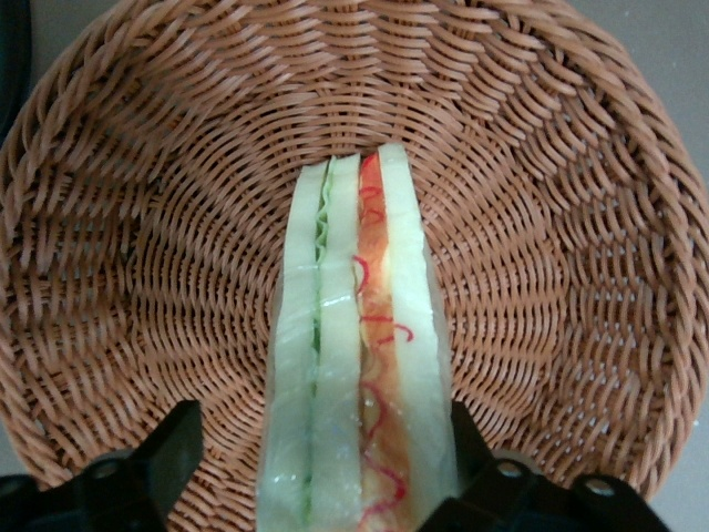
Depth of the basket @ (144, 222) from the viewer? Around 20.5 cm.
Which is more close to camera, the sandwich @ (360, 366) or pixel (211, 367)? The closer one is the sandwich @ (360, 366).
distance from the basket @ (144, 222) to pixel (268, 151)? About 6.9 cm.
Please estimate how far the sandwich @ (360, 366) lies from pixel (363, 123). Roughly 11.9 cm in a straight line.
